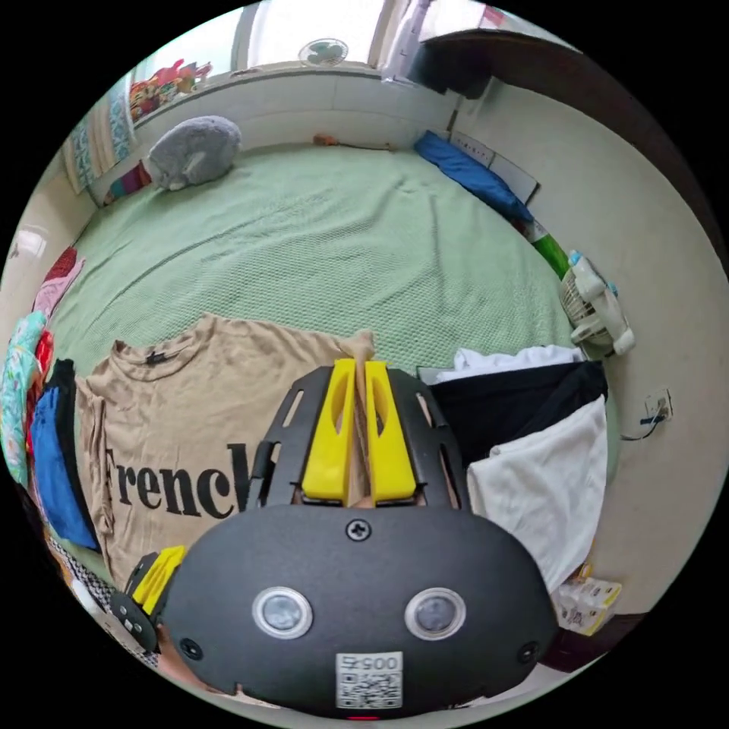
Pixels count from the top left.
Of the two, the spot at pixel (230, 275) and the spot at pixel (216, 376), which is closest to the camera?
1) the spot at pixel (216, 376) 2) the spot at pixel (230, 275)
1
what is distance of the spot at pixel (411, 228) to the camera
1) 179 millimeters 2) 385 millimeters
2
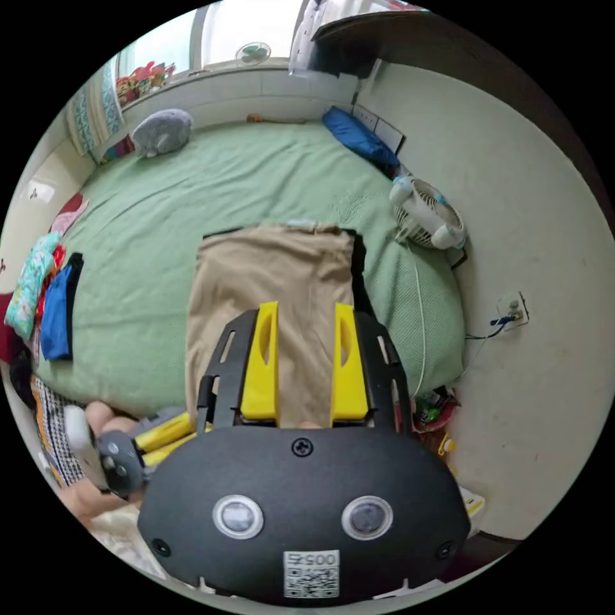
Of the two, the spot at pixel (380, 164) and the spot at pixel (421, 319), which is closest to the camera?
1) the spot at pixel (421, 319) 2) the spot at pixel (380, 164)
1
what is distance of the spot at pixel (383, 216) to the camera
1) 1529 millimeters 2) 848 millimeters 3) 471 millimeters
3
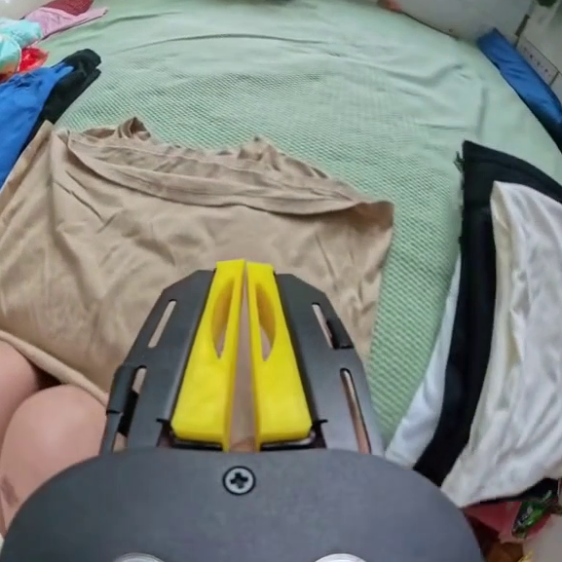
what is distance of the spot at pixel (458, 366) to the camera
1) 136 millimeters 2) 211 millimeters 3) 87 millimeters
2
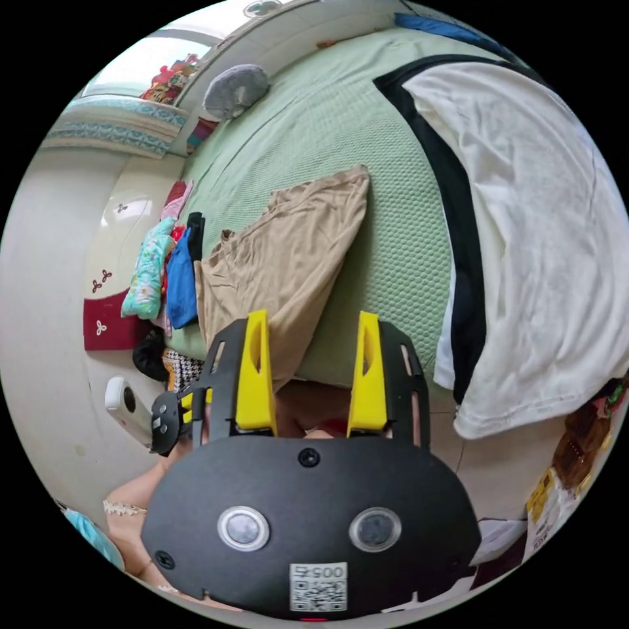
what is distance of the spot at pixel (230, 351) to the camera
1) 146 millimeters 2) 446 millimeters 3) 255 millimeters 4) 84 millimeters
4
